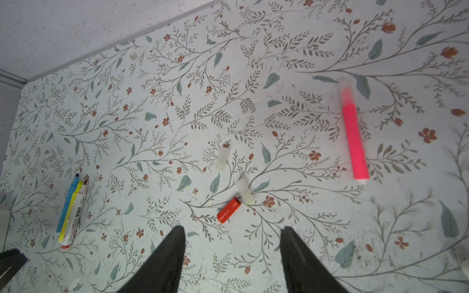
<question>To tow the pink pen near (346, 95) closer to the centre of the photo, which side of it should the rope be tied to, right or left?</question>
<answer>left</answer>
<question>Which side of the yellow pen near (80, 182), left or right in the camera view, faces away from the red-orange pen cap near (233, 204)?</question>
<answer>left</answer>
<question>If this were one lens of a stereo pair, which would show the smaller disparity between left and right images: the red-orange pen cap near (233, 204) or the yellow pen near (80, 182)?</question>
<answer>the yellow pen</answer>
<question>Laying a cloth over one half of the frame, left or right, which half leaves the pink pen near (346, 95) covered?</question>
<answer>right</answer>
<question>Ranking the objects by how close they appear to the image's bottom edge, closest first, does the pink pen near (346, 95) rank above the yellow pen near (80, 182)?</question>
<answer>no</answer>
<question>If the arm must grab whichever item is horizontally nearer the right edge of the image, which does it take, the yellow pen near (80, 182) or the red-orange pen cap near (233, 204)?</question>
<answer>the red-orange pen cap</answer>
